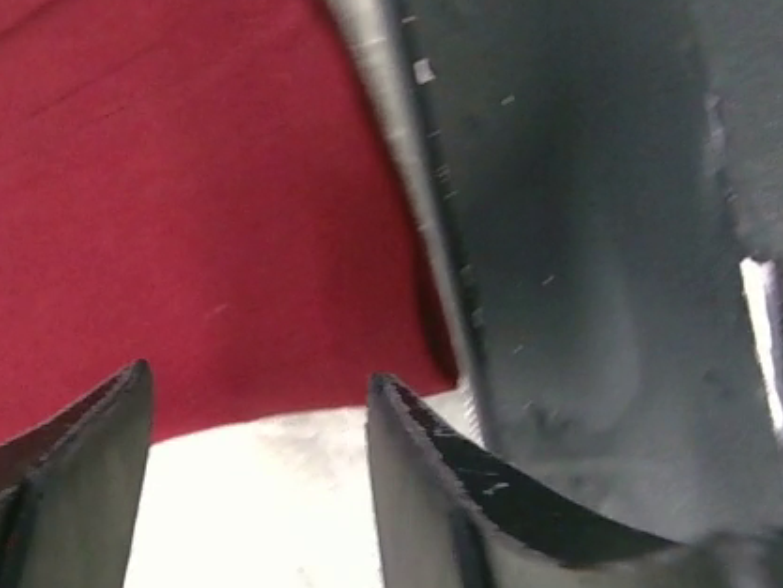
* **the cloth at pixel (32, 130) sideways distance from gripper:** left: 8.1 centimeters
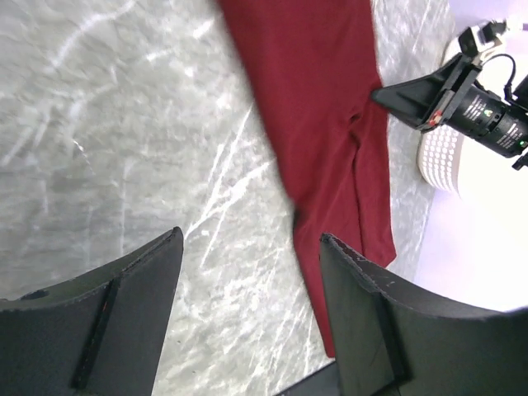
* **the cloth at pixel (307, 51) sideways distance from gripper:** right: 4.8 centimeters
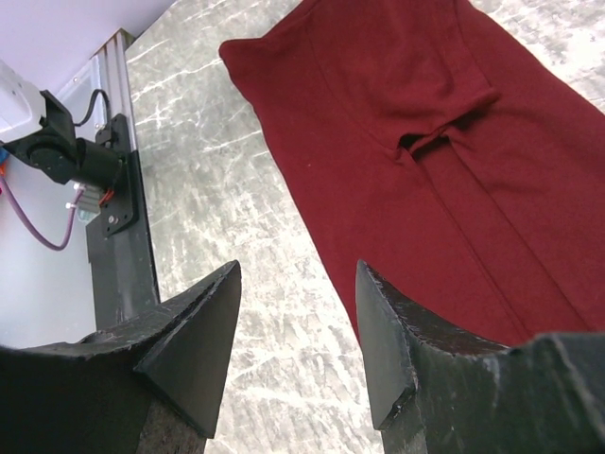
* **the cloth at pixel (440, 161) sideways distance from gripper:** right: 11.6 centimeters
